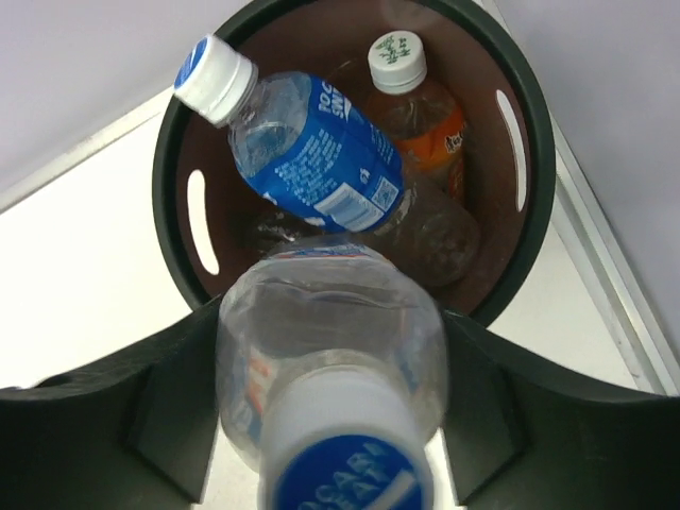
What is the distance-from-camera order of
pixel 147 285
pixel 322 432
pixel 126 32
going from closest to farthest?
pixel 322 432
pixel 126 32
pixel 147 285

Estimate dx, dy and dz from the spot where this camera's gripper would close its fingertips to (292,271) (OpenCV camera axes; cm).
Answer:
(-1.1, -1.3, -2.1)

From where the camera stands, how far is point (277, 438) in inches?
3.10

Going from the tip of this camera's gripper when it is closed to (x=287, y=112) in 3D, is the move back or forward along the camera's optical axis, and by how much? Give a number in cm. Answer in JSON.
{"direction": "forward", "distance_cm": 4.5}

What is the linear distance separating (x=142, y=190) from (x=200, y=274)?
1.062ft

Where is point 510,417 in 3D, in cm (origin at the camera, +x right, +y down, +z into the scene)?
(3.3, 3.1, 7.9)

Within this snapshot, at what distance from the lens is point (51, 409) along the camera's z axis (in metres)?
0.053

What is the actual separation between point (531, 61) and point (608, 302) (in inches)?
9.75

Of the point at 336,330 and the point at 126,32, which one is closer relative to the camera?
the point at 336,330

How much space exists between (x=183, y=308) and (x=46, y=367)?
211 millimetres

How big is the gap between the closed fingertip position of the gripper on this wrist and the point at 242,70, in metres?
0.111

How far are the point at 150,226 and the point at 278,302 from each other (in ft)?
1.408

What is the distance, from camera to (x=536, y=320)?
0.408m

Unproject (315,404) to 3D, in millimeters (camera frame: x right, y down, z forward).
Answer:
(-4, 30, 82)

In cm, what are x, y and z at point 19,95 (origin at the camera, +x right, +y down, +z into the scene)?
(-31.7, -15.8, 41.2)

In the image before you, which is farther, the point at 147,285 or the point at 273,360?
the point at 147,285

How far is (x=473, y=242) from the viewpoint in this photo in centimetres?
23.9

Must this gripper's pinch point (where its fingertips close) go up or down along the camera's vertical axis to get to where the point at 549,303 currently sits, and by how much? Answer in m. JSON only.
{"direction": "down", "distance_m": 0.030}

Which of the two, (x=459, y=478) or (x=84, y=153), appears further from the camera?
(x=84, y=153)

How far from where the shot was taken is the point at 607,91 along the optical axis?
1.063 feet

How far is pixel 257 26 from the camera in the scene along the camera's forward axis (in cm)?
23.0

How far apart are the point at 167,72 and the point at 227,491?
488 millimetres

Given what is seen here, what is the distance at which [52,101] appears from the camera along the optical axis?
0.439 meters

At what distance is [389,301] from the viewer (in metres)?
0.120

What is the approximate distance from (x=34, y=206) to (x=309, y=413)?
0.591 meters

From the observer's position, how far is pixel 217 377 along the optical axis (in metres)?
0.118

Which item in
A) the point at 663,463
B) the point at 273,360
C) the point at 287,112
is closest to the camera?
the point at 663,463
